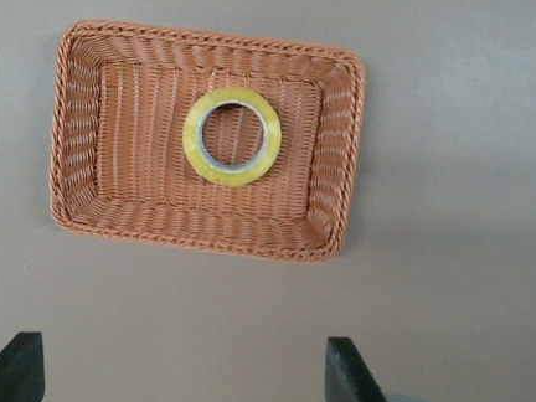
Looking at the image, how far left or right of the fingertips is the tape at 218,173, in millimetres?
About 13mm to the right.
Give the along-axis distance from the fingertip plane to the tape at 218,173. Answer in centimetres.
39.7cm or so.
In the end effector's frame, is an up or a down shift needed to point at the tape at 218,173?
Go up.
